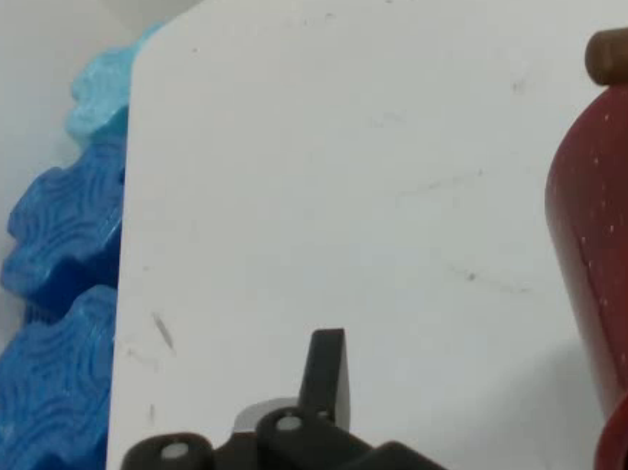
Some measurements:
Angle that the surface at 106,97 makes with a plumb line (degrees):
88 deg
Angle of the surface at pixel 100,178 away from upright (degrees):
89 deg
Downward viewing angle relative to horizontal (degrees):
39 deg
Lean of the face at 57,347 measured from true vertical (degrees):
89 deg
